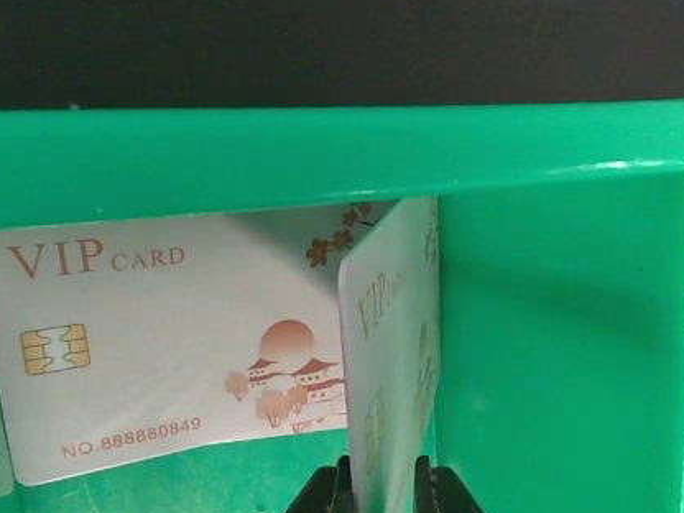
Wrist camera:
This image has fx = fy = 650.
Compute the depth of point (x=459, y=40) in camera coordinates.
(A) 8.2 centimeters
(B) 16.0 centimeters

B

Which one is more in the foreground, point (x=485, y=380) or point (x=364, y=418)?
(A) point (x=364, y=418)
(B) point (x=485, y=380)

A

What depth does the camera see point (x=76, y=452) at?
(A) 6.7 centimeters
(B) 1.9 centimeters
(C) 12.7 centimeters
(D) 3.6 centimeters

C

